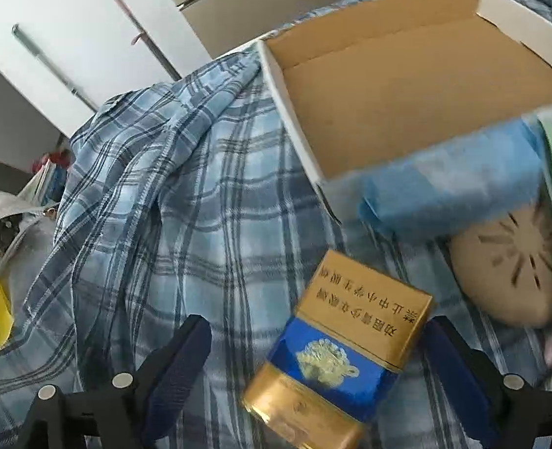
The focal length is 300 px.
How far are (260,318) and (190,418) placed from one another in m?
0.08

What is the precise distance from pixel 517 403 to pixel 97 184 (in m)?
0.33

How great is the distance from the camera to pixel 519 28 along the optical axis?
16.2 cm

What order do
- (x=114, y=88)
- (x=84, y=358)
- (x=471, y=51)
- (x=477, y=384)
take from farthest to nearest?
(x=114, y=88), (x=471, y=51), (x=84, y=358), (x=477, y=384)

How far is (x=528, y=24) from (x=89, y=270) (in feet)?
1.38

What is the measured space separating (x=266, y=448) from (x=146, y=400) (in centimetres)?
8.6

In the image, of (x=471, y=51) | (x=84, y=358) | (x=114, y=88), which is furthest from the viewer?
(x=114, y=88)

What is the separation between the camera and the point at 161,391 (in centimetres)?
7.2

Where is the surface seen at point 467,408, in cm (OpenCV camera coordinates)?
(5.3, 5.2, 6.1)

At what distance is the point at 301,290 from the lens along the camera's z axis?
6.16 inches

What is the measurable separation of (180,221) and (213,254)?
34 mm

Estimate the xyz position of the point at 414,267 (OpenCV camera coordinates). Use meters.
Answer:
(0.067, 0.021, 0.135)

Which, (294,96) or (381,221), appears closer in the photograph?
(381,221)

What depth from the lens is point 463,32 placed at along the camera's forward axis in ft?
0.66

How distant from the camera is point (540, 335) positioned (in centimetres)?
9.4

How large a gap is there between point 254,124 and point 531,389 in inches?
9.62

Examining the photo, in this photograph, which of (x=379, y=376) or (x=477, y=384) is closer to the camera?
(x=477, y=384)

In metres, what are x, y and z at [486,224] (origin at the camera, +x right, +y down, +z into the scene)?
(0.098, -0.001, 0.116)

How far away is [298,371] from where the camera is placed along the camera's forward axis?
0.11 metres

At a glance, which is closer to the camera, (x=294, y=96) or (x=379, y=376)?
(x=379, y=376)

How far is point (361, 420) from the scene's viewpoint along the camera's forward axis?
89 mm

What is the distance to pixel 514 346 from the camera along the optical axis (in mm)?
99

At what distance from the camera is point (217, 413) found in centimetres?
14.1
